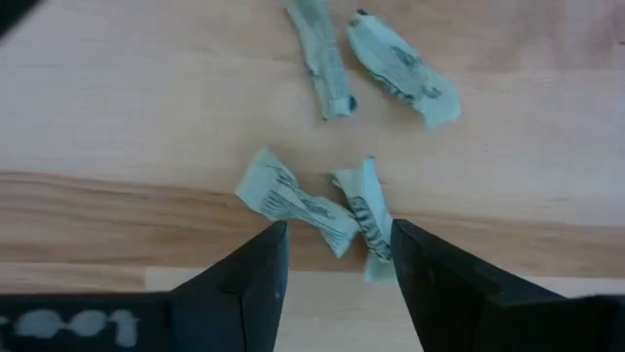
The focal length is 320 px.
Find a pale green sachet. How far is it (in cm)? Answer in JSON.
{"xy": [392, 60], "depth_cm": 12.6}
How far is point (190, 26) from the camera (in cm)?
12.3
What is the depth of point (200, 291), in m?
0.060
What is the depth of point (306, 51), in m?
0.123
